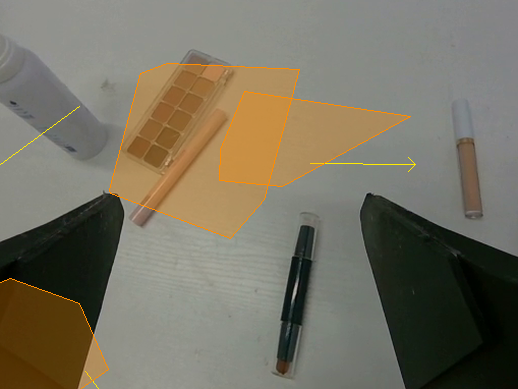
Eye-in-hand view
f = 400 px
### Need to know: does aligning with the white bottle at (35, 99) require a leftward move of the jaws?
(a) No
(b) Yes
(b) Yes

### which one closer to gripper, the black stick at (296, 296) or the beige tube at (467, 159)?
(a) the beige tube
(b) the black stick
(b) the black stick

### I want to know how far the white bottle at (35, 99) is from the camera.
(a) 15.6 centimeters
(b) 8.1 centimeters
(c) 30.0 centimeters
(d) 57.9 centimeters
(c) 30.0 centimeters

